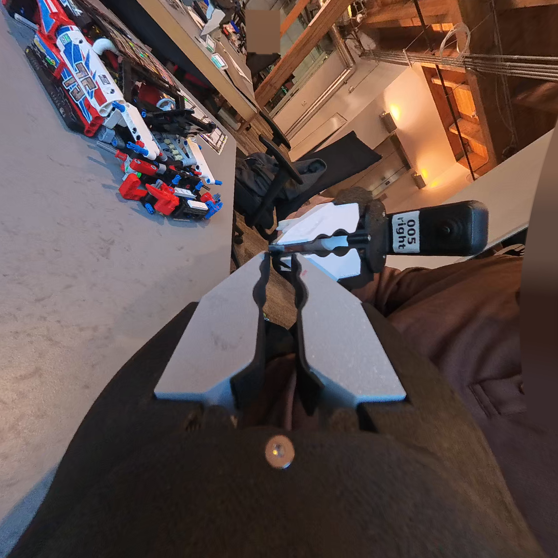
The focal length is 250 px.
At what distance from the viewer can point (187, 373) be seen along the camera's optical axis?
0.228 feet

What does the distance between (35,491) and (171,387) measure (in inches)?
3.56

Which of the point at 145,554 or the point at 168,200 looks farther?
the point at 168,200

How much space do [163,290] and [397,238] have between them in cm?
22.6

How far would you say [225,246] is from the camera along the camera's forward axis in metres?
0.31

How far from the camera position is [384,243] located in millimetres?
256

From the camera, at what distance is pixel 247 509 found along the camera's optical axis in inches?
1.68

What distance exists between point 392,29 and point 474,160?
2991 mm

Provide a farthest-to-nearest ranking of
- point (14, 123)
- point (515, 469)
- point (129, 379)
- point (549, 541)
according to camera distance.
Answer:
point (14, 123) > point (515, 469) > point (549, 541) > point (129, 379)

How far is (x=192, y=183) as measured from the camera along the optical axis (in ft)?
0.89

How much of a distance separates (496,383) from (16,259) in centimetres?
34.3

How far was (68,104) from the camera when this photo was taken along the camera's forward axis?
22.9cm

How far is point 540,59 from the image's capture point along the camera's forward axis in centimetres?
266.8

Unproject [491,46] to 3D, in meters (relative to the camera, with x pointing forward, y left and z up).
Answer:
(3.135, -2.722, 2.978)

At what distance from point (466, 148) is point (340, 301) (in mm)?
6547

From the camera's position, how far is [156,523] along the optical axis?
0.04 meters

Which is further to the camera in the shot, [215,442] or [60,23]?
[60,23]

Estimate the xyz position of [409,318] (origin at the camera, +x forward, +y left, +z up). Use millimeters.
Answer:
(294, -155, -47)

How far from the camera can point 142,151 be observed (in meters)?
0.21

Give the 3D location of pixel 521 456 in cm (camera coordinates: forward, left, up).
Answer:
(16.6, -16.3, -12.0)

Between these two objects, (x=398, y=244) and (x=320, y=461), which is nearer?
(x=320, y=461)

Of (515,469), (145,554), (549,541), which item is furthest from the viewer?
(515,469)

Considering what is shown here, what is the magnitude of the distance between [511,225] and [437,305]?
2.83m
